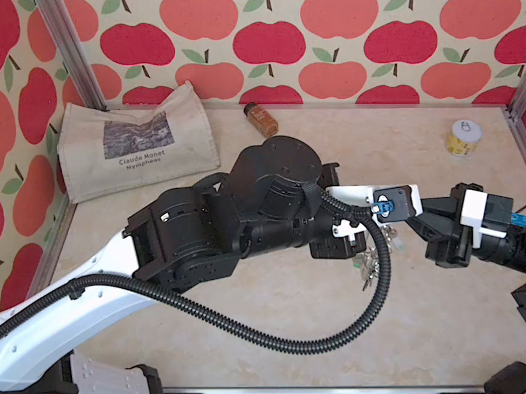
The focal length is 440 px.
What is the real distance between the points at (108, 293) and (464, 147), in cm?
94.3
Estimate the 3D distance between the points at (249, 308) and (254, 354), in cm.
8.8
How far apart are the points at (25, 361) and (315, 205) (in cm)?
29.8
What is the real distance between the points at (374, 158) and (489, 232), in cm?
67.1
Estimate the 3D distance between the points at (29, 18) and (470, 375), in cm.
115.5
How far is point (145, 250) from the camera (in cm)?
37.5
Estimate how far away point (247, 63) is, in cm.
118.6
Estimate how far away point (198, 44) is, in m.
1.136
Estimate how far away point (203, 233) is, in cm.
37.4
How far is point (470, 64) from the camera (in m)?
1.176
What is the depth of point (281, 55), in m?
1.162
